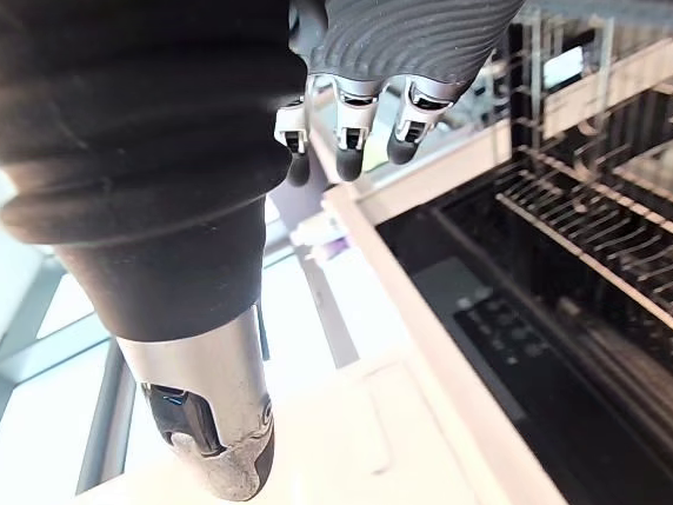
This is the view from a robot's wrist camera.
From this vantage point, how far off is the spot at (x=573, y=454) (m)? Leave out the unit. 0.331
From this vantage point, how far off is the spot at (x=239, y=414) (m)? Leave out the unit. 0.078
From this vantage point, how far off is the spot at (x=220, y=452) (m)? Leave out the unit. 0.079
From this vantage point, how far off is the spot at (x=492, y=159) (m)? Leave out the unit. 0.667
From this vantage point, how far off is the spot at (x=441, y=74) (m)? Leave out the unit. 0.118
